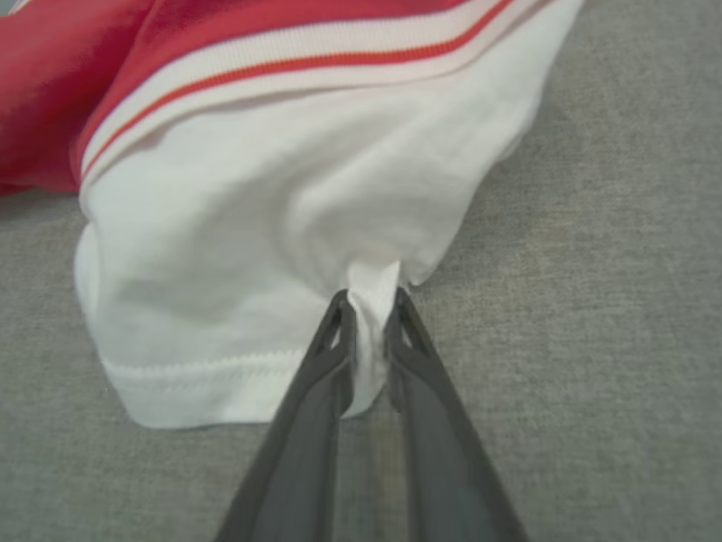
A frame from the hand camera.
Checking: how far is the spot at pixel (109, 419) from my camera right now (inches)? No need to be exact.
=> approx. 4 inches
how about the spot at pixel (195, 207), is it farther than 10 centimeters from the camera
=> no
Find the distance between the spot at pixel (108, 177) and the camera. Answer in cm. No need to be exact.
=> approx. 9 centimeters
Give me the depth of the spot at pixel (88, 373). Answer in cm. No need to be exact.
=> approx. 12 centimeters
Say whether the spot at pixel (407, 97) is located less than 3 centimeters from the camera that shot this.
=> no
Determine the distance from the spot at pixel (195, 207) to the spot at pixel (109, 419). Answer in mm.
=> approx. 74 millimeters
